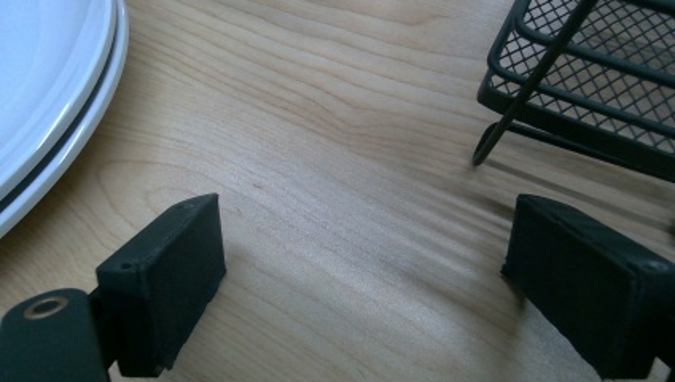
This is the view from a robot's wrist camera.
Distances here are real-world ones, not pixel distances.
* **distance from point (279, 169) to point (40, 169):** 0.065 metres.
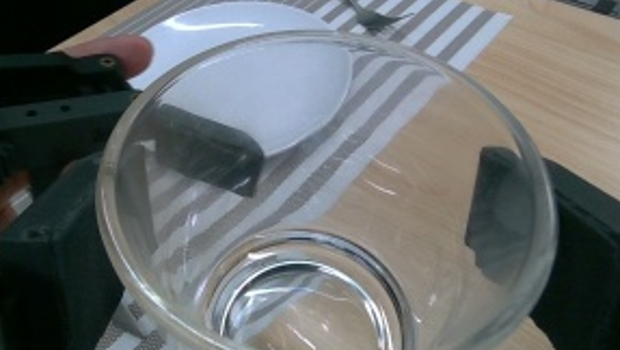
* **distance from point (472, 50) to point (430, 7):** 0.069 metres.
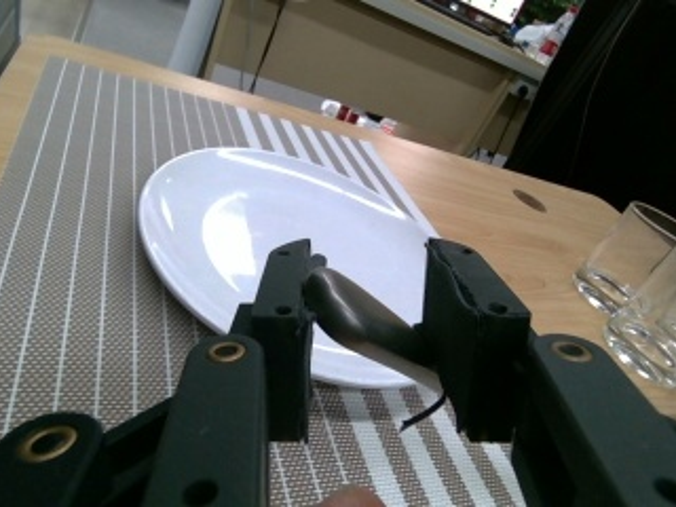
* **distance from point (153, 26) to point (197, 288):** 2.898 metres.
